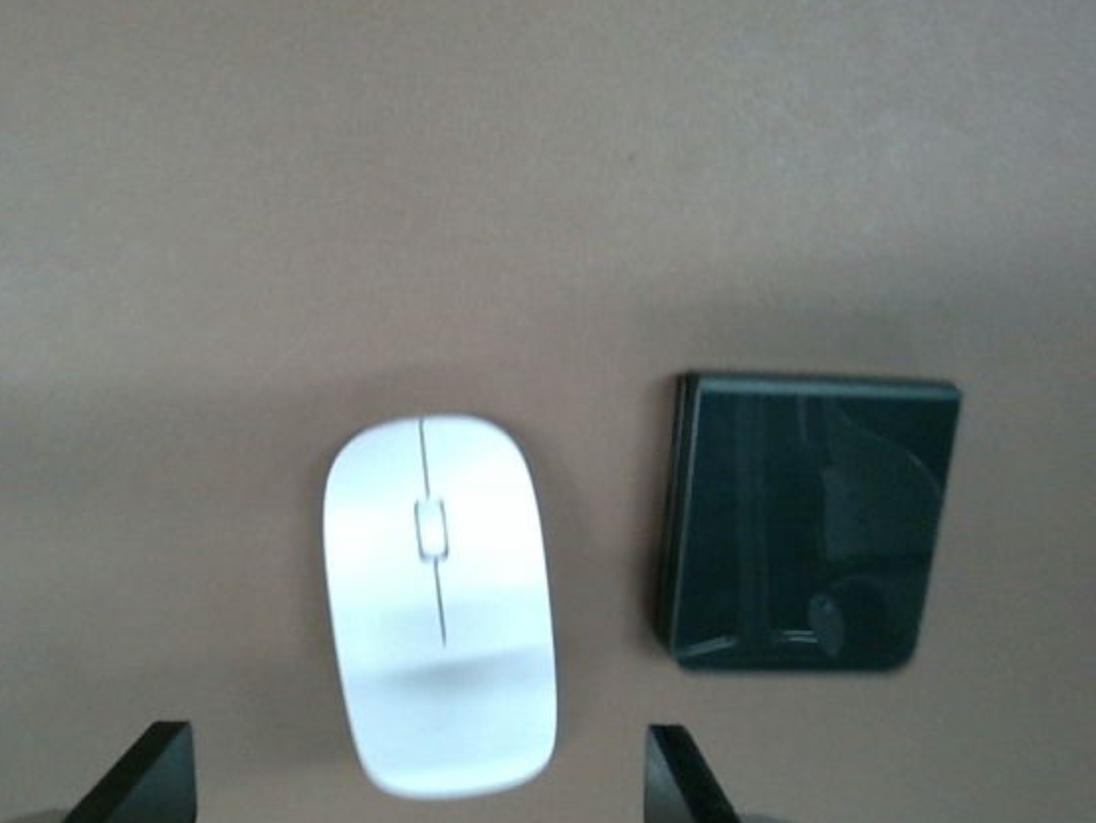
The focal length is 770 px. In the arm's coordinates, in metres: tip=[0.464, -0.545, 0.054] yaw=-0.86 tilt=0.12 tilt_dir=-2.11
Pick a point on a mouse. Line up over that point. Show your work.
Mouse: at (437, 582)
Going straight down, the gripper lands at: (422, 676)
Error right in the image ~ 0.004 m
Error up in the image ~ 0.027 m
Image right, in the arm's axes = (cos(yaw), sin(yaw)) = (cos(-0.86), sin(-0.86)) = (0.652, -0.758)
Image up, in the arm's axes = (-sin(yaw), cos(yaw)) = (0.758, 0.652)
Move = error right * image right + error up * image up = 0.004 * (0.652, -0.758) + 0.027 * (0.758, 0.652) = (0.023, 0.015) m
New position = tip + move = (0.464, -0.545) + (0.023, 0.015) = (0.487, -0.530) m
Length of the move = sqrt(0.023**2 + 0.015**2) = 0.027 m
Lined up before the move (within 0.02 m)? 0.027 >= 0.02, so no
